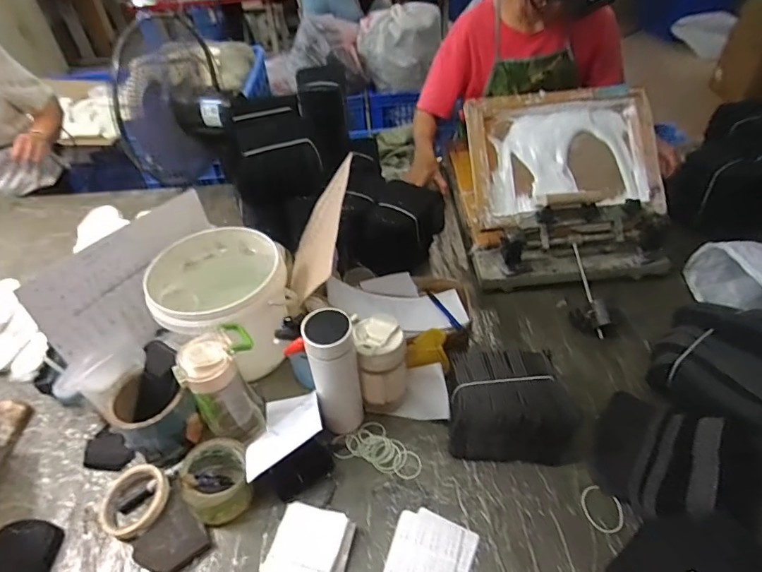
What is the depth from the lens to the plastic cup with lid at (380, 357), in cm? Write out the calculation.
Opposite edges: (376, 315), (390, 410)
Actual size across the line of sight ~ 14.9 cm
Size in the image = sqrt((390 - 376)**2 + (410 - 315)**2) = 96 px
Focal length ~ 460 px
Distance from the camera = focal length * actual size / size in the image = 460 * 14.9 / 96 = 71.4 cm
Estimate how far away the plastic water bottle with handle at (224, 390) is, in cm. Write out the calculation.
Opposite edges: (233, 323), (233, 439)
Actual size across the line of sight ~ 16.7 cm
Size in the image = 439 - 323 = 116 px
Distance from the camera = focal length * actual size / size in the image = 460 * 16.7 / 116 = 66.2 cm
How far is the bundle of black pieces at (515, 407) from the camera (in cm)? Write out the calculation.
Opposite edges: (449, 416), (583, 416)
Actual size across the line of sight ~ 19.9 cm
Size in the image = 583 - 449 = 134 px
Distance from the camera = focal length * actual size / size in the image = 460 * 19.9 / 134 = 68.3 cm
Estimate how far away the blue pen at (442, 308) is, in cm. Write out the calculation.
Opposite edges: (426, 291), (461, 330)
Actual size across the line of sight ~ 9.1 cm
Size in the image = sqrt((461 - 426)**2 + (330 - 291)**2) = 52 px
Distance from the camera = focal length * actual size / size in the image = 460 * 9.1 / 52 = 80.5 cm
